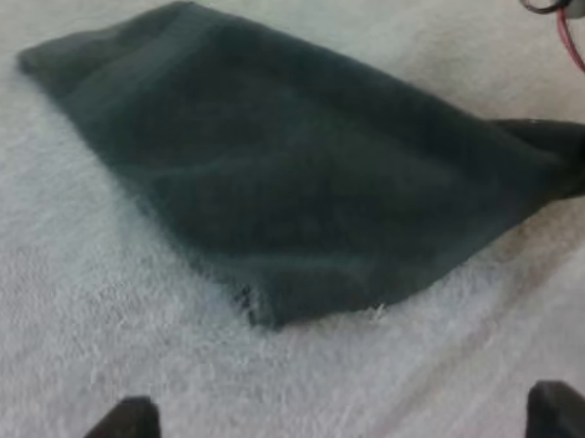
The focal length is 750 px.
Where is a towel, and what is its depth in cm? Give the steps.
Position in the image: (290, 196)
Endpoints: (18, 59), (458, 263)
Size in the image = sqrt((458 - 18)**2 + (263 - 59)**2) = 485 px
Actual size ~ 27.1 cm
Depth = focal length * actual size / size in the image = 750 * 27.1 / 485 = 41.9 cm
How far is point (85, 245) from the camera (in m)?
0.383
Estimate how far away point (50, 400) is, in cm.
34.4
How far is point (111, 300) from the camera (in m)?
0.372
